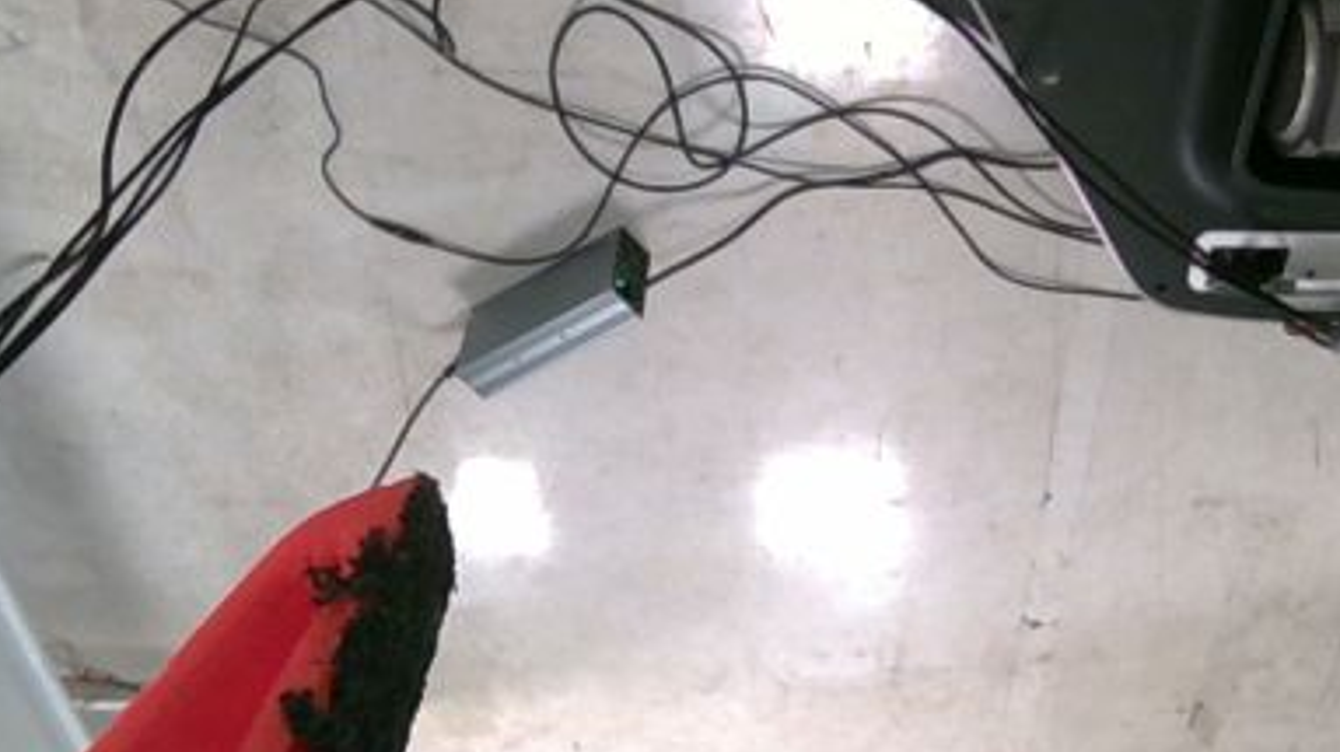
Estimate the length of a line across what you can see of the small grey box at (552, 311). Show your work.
Real span ≈ 21.1 cm
Edges: (460, 361), (645, 262)
Apparent span = √((645 − 460)² + (361 − 262)²) = 210 px
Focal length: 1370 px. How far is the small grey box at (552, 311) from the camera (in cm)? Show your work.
Distance = focal length × real span ÷ apparent span = 1370 × 21.1 ÷ 210 = 137.7 cm
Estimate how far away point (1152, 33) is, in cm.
91.3
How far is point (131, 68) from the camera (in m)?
1.25
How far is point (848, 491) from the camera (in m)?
1.66
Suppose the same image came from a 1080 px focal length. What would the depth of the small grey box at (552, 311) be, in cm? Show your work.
Distance = focal length × real span ÷ apparent span = 1080 × 21.1 ÷ 210 = 108.5 cm
